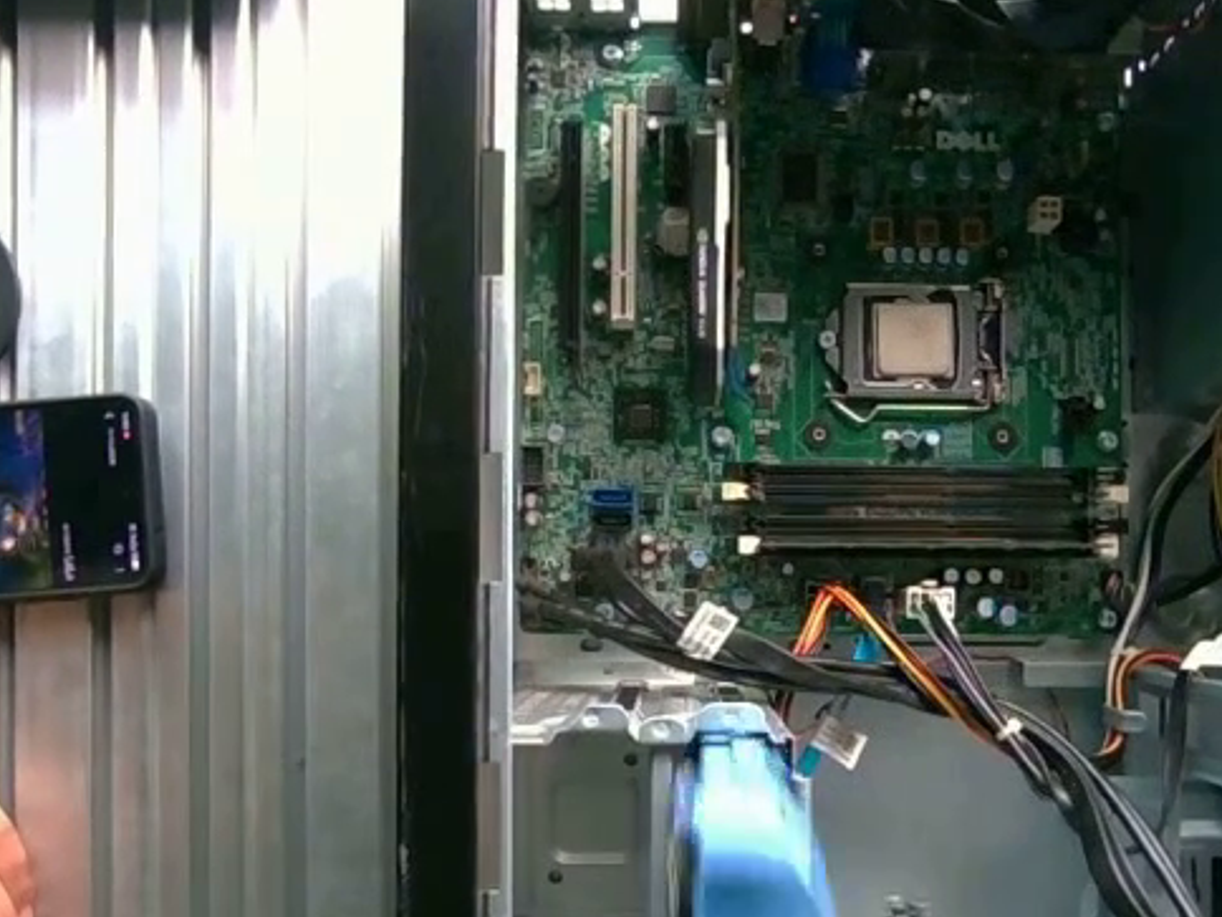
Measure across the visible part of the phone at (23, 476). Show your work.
Physical span ≈ 7.8 cm
Edge pixels: (19, 403), (32, 597)
Span in pixels = √((32 − 19)² + (597 − 403)²) = 194 px
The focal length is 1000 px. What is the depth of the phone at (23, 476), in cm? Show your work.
Distance from the camera = focal length × physical span ÷ span in pixels = 1000 × 7.8 ÷ 194 = 40.2 cm
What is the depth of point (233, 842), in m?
0.41
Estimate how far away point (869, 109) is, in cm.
40.4
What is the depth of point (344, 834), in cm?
41.2
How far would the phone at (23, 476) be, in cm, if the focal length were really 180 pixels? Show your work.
Distance from the camera = focal length × physical span ÷ span in pixels = 180 × 7.8 ÷ 194 = 7.2 cm
